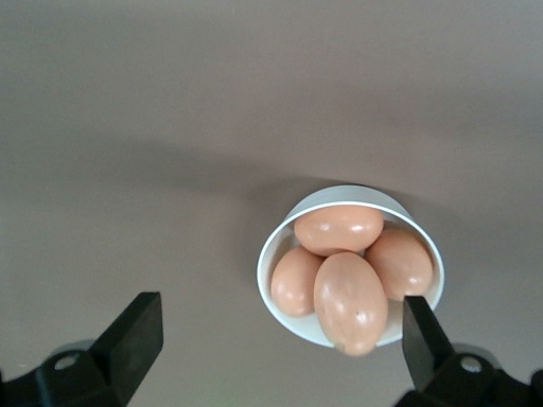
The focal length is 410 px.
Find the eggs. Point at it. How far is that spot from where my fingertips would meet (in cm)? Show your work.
Where the fingertips would meet: at (286, 303), depth ~ 16.4 cm
Eggs: at (349, 299), depth ~ 23.7 cm
Ahead = object depth - fingertip depth = 23.7 - 16.4 = 7.3 cm
Right of the fingertips ~ 3.2 cm
Down from the fingertips ~ 2.4 cm
Total distance = sqrt(ahead**2 + right**2 + down**2) = sqrt(7.3**2 + 3.2**2 + 2.4**2) = 8.3 cm
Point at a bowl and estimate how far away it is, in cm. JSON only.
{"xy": [347, 194], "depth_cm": 25.9}
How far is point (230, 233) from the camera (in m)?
0.306
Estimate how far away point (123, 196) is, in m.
0.300
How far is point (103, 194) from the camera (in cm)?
30.1
